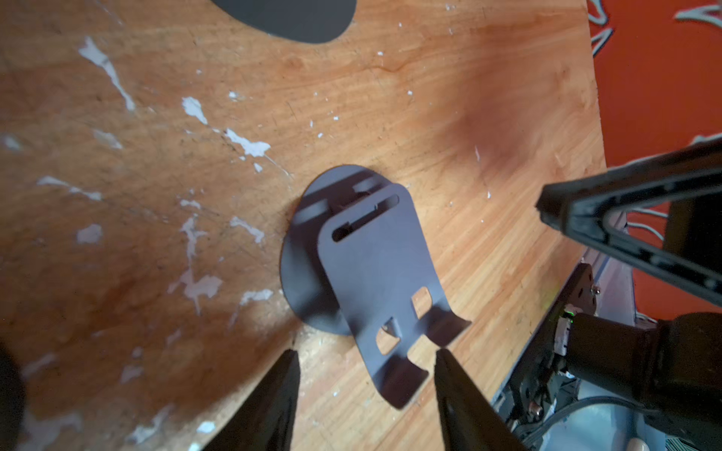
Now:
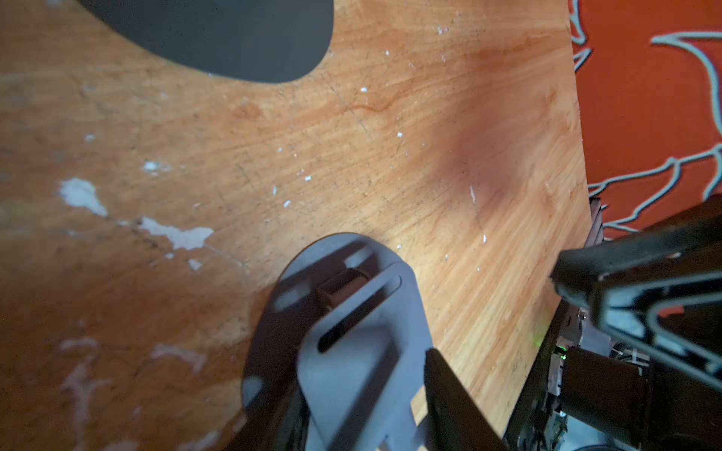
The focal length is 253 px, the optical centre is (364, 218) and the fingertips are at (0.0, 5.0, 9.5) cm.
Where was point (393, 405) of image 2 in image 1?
[396, 293]
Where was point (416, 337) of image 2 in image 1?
[412, 244]
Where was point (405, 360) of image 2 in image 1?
[403, 261]
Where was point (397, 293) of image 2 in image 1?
[395, 208]
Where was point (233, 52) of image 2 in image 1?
[283, 18]
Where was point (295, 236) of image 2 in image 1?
[325, 161]
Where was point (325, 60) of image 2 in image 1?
[349, 28]
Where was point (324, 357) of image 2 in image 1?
[338, 245]
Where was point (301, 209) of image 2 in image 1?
[330, 141]
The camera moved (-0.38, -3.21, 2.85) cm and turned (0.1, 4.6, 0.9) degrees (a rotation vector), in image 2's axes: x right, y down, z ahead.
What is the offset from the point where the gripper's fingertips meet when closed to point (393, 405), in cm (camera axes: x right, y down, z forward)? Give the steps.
In image 1: (396, 293)
Lens distortion: small
With the camera's turn undone = (396, 293) rotated by (-0.1, -4.6, -0.9) degrees = (377, 293)
Shift in y = 293 - 405 = -112 px
Pixels from centre = 293 - 218 = 75 px
Depth = (focal length × move down - pixels from centre × move ahead) / shift = (253 × (-3.21) - 75 × 2.85) / (-112) = (-812.13 - 213.75) / (-112) = -1025.88 / (-112) = 9.2 cm
Right of the camera ≈ 1.1 cm
Down from the camera ≈ 6.4 cm
Offset = (right, down, depth) - fingertips = (1.1, 6.4, 9.2) - (0.0, 5.0, 9.5) = (1.1, 1.4, -0.3) cm
Between the fingers? maybe
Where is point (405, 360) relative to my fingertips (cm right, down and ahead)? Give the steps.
In image 1: (403, 261)
Lens distortion: small
With the camera's turn undone = (403, 261) rotated by (-0.1, -4.6, -0.9) degrees = (383, 261)
Shift in y = 261 - 360 = -99 px
Pixels from centre = 261 - 218 = 43 px
Depth = (focal length × move down - pixels from centre × move ahead) / shift = (253 × (-3.21) - 43 × 2.85) / (-99) = (-812.13 - 122.55) / (-99) = -934.68 / (-99) = 9.4 cm
Right of the camera ≈ 1.5 cm
Down from the camera ≈ 5.0 cm
Offset = (right, down, depth) - fingertips = (1.5, 5.0, 9.4) - (0.0, 5.0, 9.5) = (1.5, 0.0, -0.1) cm
Between the fingers? yes
